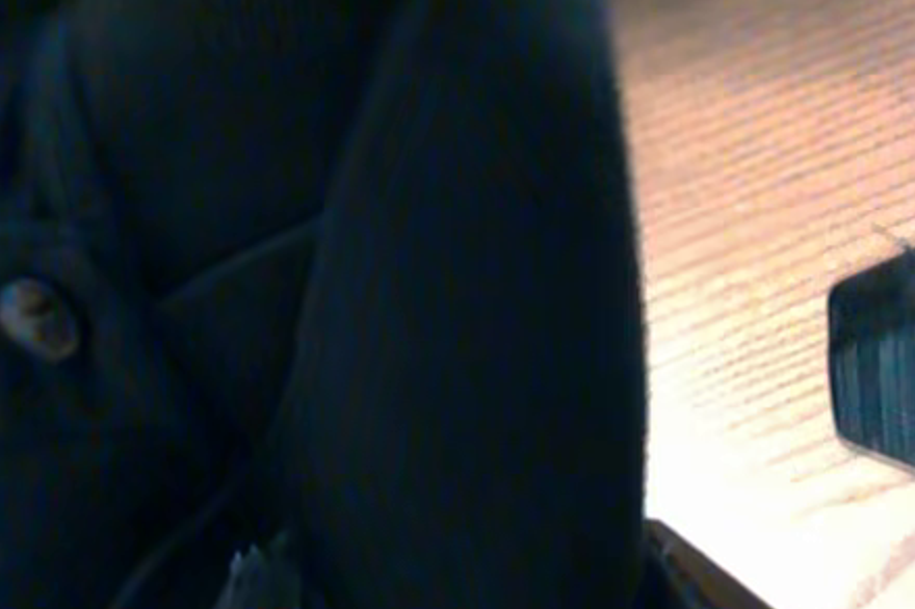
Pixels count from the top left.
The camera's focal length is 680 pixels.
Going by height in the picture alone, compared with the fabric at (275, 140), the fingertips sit lower.
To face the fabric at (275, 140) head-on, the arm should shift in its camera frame up.
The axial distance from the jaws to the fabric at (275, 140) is 78 millimeters.
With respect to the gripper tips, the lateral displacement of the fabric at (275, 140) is 40 millimeters to the left.
